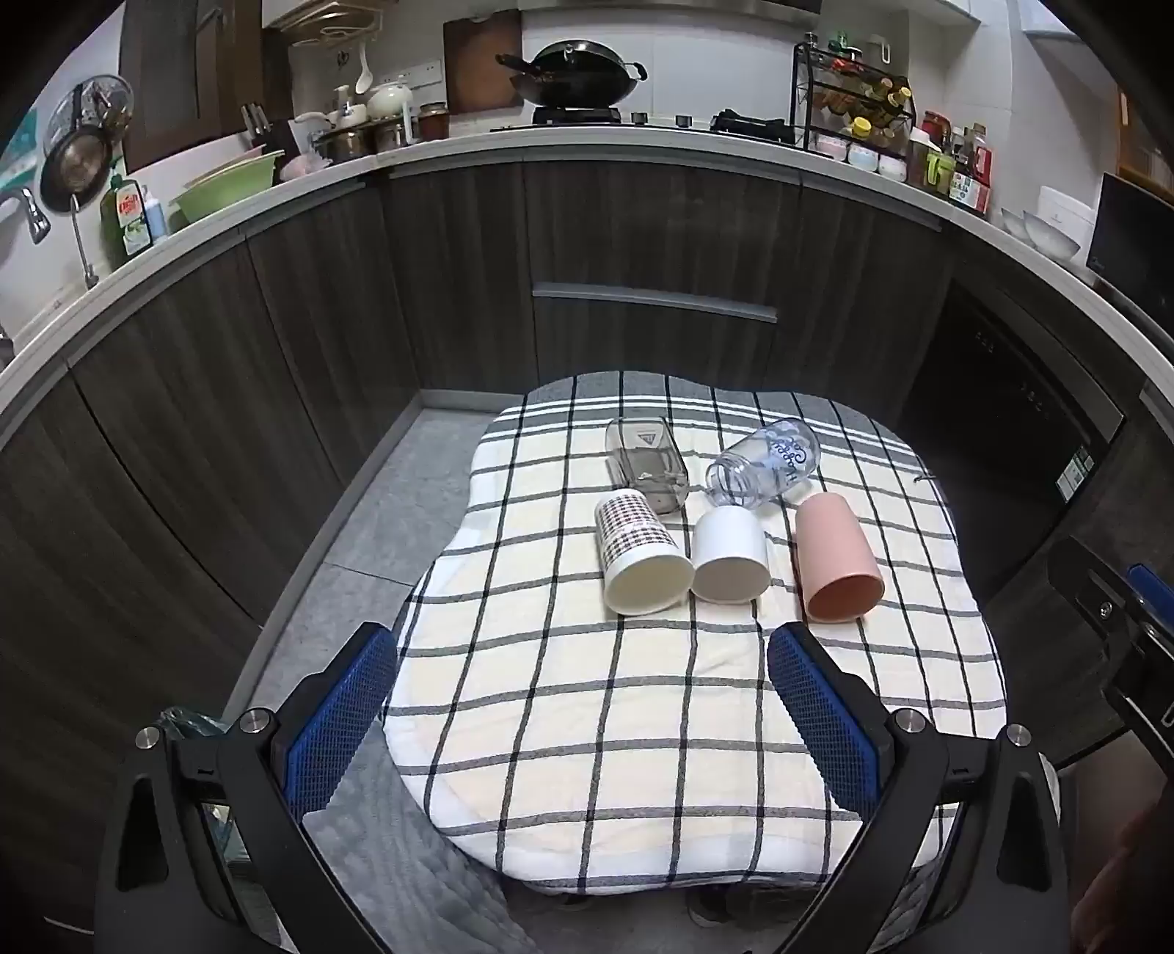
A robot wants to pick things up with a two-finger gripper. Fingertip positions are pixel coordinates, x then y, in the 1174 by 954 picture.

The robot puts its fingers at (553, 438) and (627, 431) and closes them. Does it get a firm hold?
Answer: No

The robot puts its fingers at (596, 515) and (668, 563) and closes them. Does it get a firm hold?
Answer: No

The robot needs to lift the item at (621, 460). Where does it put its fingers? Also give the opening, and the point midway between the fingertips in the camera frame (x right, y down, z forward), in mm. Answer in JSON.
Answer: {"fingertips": [[585, 539], [676, 536]], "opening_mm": 78, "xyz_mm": [42, 35, 382]}

